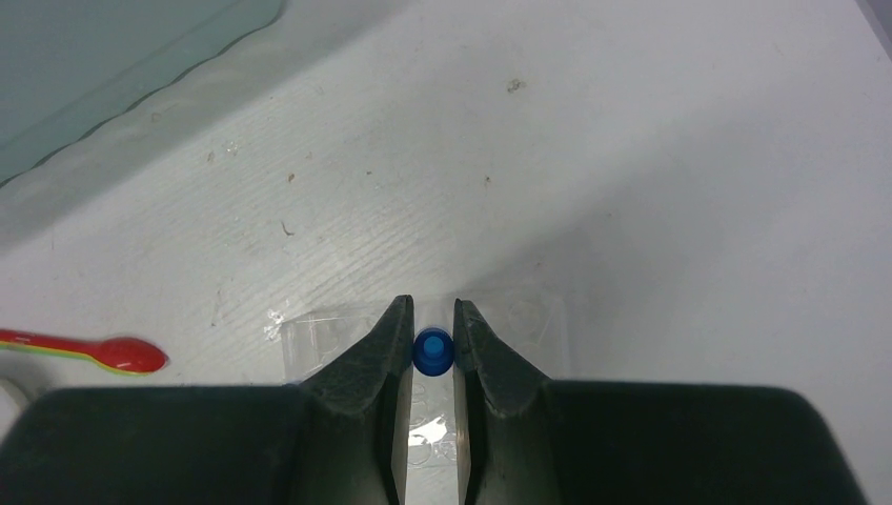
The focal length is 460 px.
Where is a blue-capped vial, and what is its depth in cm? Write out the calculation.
Location: (431, 349)
Edges: (433, 327), (433, 376)
Size in pixels = 376 - 327 = 49 px
Real size ≈ 1.3 cm
Distance from the camera = focal length × real size / size in pixels = 460 × 1.3 / 49 = 12.2 cm
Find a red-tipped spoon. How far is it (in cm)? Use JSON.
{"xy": [125, 355], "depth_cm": 23.8}
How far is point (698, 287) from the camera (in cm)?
24.4
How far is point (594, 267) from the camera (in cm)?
24.5
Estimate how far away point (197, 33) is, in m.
0.22
